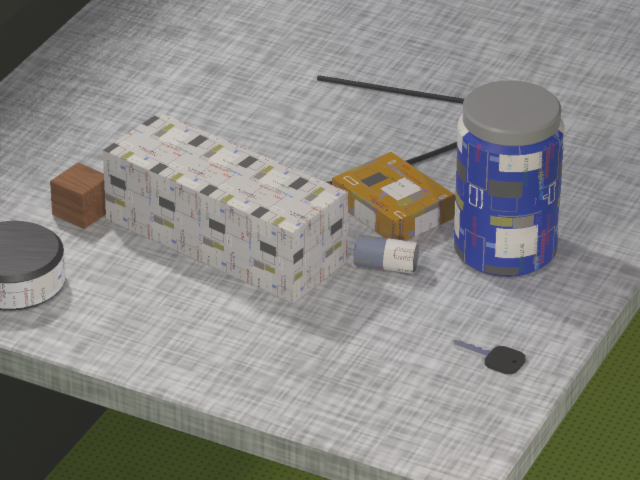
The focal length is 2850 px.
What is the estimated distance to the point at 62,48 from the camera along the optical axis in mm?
2632

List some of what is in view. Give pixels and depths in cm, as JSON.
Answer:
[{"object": "battery", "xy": [386, 254], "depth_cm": 232.9}, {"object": "box", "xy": [226, 206], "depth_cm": 230.1}]

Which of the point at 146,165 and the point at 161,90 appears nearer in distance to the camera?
the point at 146,165

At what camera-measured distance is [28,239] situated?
2.321m

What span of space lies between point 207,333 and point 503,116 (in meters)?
0.293

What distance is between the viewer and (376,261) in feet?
7.652

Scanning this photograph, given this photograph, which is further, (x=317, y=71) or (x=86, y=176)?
(x=317, y=71)

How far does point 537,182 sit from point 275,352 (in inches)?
9.88

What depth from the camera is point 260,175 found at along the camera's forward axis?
233.2 cm

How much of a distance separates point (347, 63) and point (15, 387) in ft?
1.882

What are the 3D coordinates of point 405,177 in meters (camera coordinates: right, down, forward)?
(0.072, -0.053, 2.413)

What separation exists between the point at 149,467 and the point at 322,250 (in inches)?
32.56

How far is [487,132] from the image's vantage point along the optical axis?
226.1 cm

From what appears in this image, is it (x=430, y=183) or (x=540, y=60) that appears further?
(x=540, y=60)

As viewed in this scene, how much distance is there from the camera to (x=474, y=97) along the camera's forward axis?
2.295 meters

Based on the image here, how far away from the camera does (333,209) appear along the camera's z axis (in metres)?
2.305

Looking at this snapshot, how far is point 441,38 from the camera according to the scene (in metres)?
2.646

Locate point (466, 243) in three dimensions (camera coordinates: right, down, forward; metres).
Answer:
(0.120, 0.003, 2.332)
